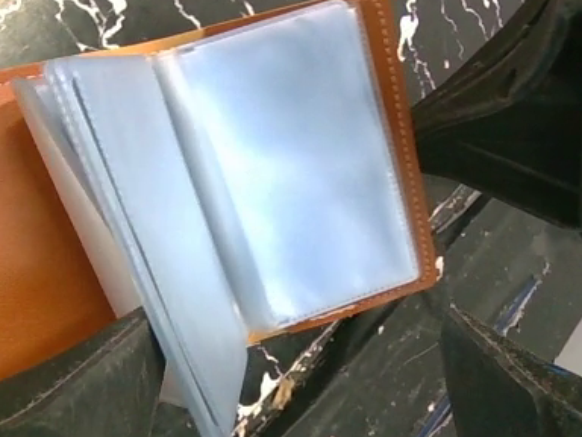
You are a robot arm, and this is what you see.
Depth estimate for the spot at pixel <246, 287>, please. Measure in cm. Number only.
18.7
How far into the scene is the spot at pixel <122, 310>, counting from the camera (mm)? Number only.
156
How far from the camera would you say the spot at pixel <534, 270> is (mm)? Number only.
336
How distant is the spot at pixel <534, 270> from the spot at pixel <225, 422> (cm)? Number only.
24.6
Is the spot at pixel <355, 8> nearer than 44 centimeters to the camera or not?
Yes
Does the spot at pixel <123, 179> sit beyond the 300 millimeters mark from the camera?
No
